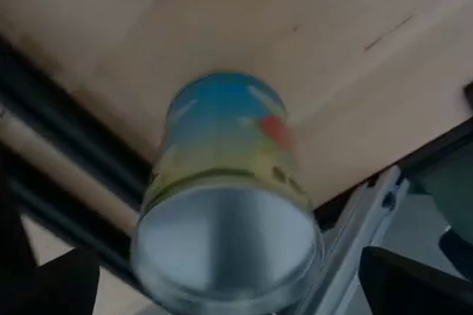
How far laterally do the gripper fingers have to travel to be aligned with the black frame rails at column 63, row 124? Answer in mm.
Left 89 mm

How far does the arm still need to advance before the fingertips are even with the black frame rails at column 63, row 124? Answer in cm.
11.9 cm

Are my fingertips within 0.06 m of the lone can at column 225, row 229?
Yes

